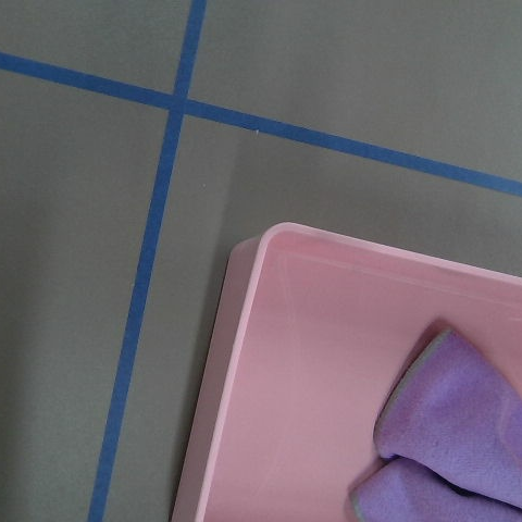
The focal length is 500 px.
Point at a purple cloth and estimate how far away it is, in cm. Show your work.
Position in the image: (452, 418)
Opposite edges: (455, 485), (500, 374)
Size in pixels = sqrt((500 - 455)^2 + (485 - 374)^2) = 120 px
Real size ≈ 8.4 cm
Depth = focal length * real size / size in pixels = 500 * 8.4 / 120 = 35.0 cm
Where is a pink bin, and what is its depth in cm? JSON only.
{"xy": [324, 314], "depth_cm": 35.8}
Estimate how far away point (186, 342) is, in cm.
34.6
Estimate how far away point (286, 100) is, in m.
0.348
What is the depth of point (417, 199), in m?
0.367
